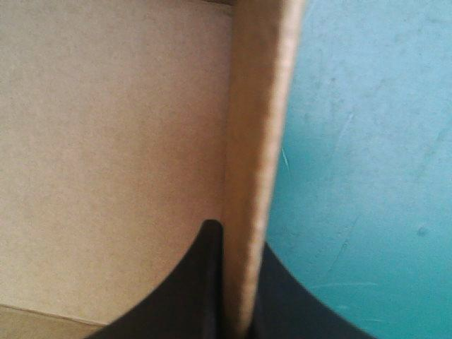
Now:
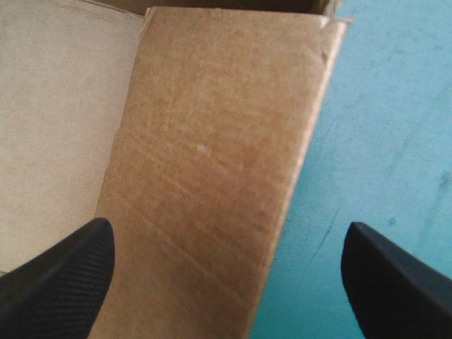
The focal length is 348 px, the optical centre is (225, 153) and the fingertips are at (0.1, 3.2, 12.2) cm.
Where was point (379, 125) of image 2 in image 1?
[407, 116]
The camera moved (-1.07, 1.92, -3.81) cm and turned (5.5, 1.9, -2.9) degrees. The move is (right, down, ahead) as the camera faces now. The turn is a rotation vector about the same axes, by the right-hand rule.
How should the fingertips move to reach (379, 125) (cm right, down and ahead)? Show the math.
Same point in image 1: (407, 116)
Lens distortion: small
With the camera's turn undone = (407, 116) rotated by (-5.5, -1.9, 2.9) degrees = (393, 159)
Parallax in y = 159 - 125 = 34 px
Pixels from centre = 159 - 153 = 6 px
Depth = (focal length * move down - pixels from centre * move ahead) / parallax = (348 * 1.92 - 6 * (-3.81)) / 34 = (668.16 - (-22.86)) / 34 = 691.02 / 34 = 20.3 cm
Right of the camera = (x - centre x) * depth / focal length = (379 - 225) * 20.3 / 348 = 9.0 cm
Down from the camera = (y - centre y) * depth / focal length = (125 - 153) * 20.3 / 348 = -1.6 cm
Offset = (right, down, depth) - fingertips = (9.0, -1.6, 20.3) - (0.1, 3.2, 12.2) = (8.9, -4.8, 8.1) cm
Between the fingers? no
